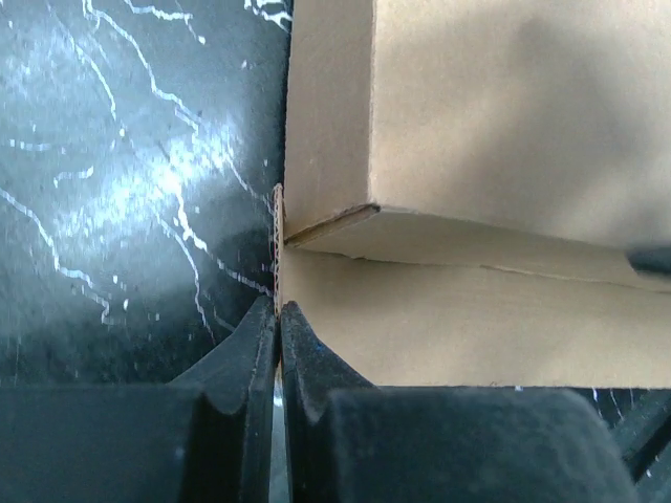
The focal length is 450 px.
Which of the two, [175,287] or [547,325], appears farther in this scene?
[547,325]

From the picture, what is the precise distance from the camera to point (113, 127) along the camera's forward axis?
15.0 centimetres

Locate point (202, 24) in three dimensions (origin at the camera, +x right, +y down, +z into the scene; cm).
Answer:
(-5.0, -8.6, 16.7)

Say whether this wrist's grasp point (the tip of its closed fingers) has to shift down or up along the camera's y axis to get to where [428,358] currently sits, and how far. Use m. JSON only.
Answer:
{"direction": "down", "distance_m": 0.025}

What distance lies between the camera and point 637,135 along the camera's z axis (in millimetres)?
161

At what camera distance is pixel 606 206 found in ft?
0.495

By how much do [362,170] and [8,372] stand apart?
12.4 centimetres

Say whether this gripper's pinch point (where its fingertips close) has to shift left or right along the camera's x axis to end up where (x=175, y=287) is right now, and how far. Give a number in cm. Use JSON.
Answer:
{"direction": "left", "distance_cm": 3.7}

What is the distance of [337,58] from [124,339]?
0.374ft

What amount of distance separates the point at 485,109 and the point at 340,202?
0.050 metres

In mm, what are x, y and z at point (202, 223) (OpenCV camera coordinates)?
(-48, -10, 161)

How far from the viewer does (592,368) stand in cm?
23.2

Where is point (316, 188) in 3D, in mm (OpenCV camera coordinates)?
(-6, -20, 140)

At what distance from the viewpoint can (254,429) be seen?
66mm

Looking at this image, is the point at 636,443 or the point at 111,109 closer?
the point at 111,109

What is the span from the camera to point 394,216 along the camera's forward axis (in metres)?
0.119

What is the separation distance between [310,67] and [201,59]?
4.3 cm

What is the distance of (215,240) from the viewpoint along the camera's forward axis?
163mm

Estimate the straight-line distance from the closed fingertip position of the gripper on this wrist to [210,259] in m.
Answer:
0.034

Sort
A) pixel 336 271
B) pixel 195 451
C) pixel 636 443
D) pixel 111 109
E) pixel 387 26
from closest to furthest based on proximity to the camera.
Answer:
pixel 195 451 < pixel 387 26 < pixel 111 109 < pixel 336 271 < pixel 636 443

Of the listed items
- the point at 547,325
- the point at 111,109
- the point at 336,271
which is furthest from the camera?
the point at 547,325

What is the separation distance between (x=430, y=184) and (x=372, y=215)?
1.7 centimetres

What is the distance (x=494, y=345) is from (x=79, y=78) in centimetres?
19.6

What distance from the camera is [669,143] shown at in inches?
6.62

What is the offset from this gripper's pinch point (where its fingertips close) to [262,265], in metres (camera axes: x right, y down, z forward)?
(-0.009, -0.014, 0.023)

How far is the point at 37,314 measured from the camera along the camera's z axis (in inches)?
5.30

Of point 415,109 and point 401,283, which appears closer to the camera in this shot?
point 415,109
